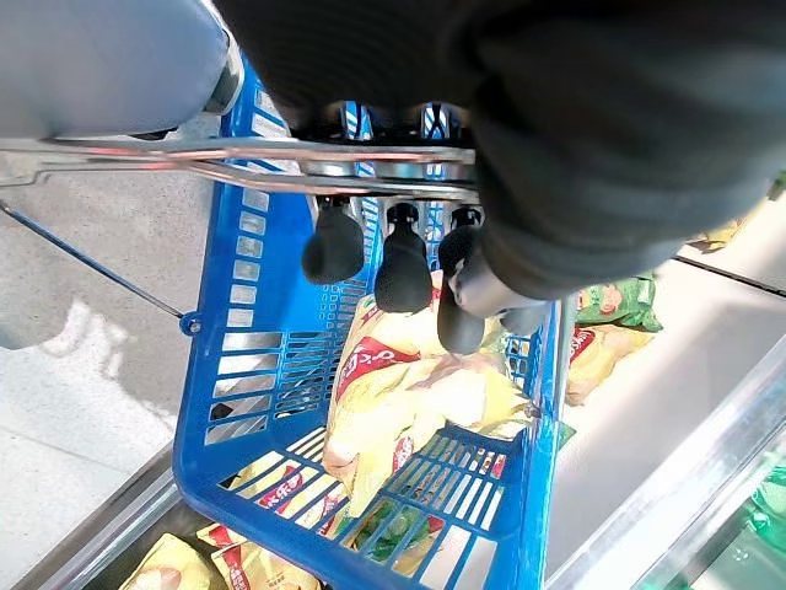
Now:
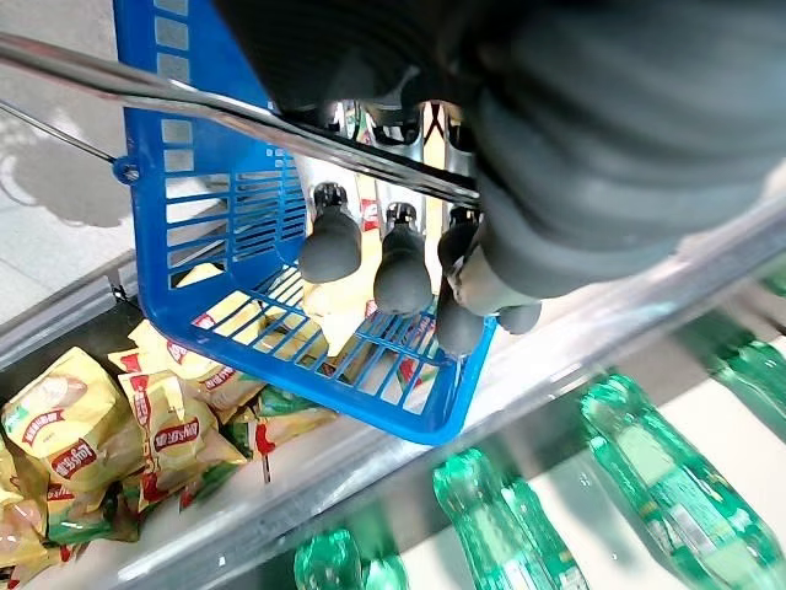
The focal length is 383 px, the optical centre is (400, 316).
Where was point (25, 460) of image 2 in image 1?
out of view
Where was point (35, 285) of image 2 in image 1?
[114, 473]
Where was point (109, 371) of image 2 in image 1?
[201, 551]
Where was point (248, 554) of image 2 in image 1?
out of view
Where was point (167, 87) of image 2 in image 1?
moved
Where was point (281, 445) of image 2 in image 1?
out of view
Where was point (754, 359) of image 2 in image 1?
out of view
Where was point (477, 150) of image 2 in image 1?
on the gripper
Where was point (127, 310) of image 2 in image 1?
hidden
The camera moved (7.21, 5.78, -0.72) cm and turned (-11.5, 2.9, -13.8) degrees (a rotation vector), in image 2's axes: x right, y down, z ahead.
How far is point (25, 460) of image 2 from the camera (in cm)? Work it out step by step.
Same point in image 1: out of view, so can't triangulate
Depth by eye ≈ 56.9 cm
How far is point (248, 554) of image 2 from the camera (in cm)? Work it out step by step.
Same point in image 1: out of view, so can't triangulate
Depth by eye ≈ 32.4 cm
